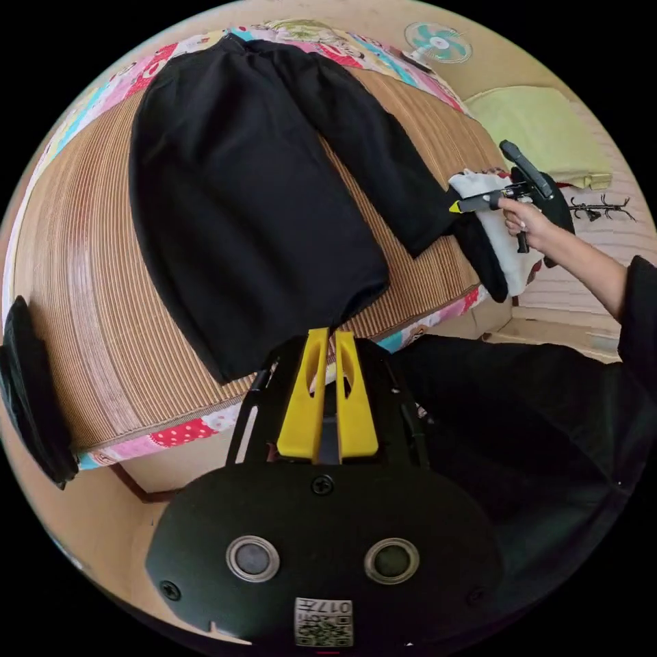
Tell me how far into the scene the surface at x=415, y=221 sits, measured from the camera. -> approximately 0.245 m
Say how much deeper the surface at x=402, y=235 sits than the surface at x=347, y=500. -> approximately 0.215 m
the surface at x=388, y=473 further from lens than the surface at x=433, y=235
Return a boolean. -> false
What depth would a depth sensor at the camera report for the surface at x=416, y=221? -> approximately 0.246 m
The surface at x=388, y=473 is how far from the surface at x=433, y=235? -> approximately 0.322 m
